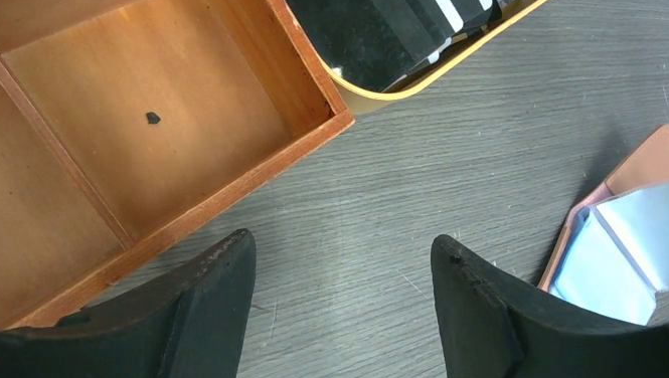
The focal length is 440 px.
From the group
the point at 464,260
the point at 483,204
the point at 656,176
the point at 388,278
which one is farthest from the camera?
the point at 656,176

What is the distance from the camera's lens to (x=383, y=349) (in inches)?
8.61

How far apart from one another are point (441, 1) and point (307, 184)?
0.364ft

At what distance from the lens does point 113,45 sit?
6.92 inches

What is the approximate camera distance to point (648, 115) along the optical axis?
1.094ft

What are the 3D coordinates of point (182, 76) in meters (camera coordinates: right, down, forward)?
(-0.064, -0.048, 0.186)

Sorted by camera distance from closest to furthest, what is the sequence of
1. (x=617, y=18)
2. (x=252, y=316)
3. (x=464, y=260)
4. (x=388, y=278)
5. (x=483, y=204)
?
(x=464, y=260)
(x=252, y=316)
(x=388, y=278)
(x=483, y=204)
(x=617, y=18)

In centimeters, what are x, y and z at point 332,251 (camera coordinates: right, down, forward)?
(-0.1, 3.0, 21.2)

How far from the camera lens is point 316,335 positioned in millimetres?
205

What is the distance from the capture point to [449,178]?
0.804ft

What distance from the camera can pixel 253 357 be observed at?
19.2 cm

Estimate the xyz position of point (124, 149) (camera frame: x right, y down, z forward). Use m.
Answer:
(-0.083, -0.016, 0.175)

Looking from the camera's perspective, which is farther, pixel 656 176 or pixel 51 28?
pixel 656 176

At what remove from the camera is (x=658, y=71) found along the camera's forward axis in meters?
0.345

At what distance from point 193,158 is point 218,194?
50mm

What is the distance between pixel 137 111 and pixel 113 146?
17mm

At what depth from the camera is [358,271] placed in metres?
0.217

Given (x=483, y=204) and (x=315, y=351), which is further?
(x=483, y=204)

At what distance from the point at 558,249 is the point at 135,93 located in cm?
25.0

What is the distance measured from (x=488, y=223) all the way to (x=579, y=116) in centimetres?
11.7

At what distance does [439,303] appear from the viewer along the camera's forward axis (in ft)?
0.437

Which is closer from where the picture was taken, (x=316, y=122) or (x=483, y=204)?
(x=316, y=122)

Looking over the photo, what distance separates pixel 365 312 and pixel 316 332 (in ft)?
0.090
